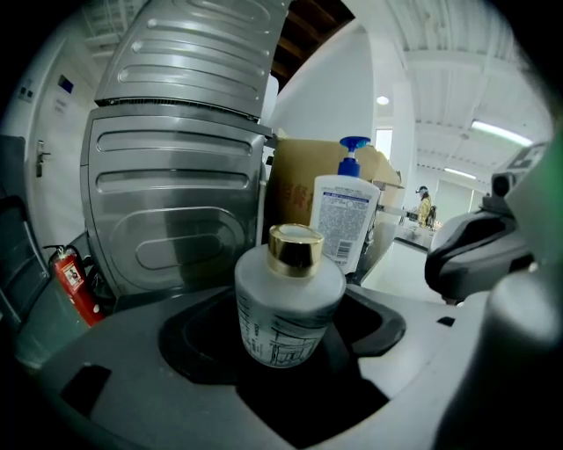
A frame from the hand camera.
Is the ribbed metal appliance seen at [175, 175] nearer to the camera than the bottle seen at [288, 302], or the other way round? The bottle is in front.
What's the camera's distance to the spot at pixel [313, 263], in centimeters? Around 7.8 cm.
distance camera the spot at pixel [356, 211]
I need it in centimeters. Roughly 15.7 cm.
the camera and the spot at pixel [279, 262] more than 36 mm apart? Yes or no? Yes
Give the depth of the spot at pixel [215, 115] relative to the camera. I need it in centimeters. I'd estimate 25.8 cm.
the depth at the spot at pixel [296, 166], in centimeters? The depth is 52.8 cm.
